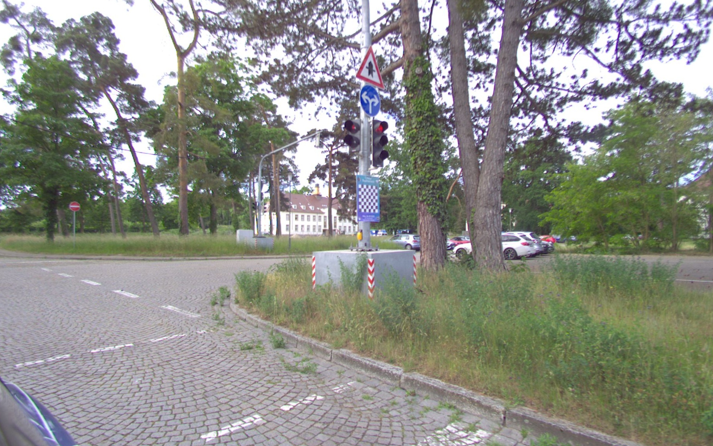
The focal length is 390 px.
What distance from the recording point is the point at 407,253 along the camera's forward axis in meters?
7.13

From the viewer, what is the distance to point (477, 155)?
409 inches

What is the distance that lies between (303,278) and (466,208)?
4.78m

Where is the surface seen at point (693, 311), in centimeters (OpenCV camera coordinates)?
(486, 124, 573)

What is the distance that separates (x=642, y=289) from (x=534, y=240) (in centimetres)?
1752

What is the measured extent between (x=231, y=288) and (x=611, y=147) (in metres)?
25.5

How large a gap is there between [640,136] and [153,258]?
30824 mm

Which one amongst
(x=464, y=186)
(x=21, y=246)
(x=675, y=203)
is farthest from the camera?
(x=21, y=246)

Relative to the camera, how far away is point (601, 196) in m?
26.5

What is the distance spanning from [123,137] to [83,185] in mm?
4644

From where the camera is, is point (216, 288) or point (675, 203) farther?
point (675, 203)

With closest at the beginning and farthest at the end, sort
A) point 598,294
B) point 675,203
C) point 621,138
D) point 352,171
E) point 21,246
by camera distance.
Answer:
point 598,294, point 675,203, point 621,138, point 21,246, point 352,171

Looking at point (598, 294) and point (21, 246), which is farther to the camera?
point (21, 246)

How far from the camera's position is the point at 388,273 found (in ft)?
17.7

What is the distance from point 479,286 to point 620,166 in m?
22.5

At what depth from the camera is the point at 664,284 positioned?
7037 millimetres

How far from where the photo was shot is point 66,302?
8187 millimetres

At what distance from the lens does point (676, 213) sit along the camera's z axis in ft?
80.5

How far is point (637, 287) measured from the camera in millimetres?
6625

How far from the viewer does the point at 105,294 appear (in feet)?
30.9

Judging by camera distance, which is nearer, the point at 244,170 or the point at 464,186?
the point at 464,186

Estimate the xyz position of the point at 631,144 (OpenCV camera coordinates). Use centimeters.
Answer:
(1927, -537, 2770)

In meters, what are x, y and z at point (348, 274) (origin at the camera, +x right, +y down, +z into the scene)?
(-0.14, 0.81, 6.29)
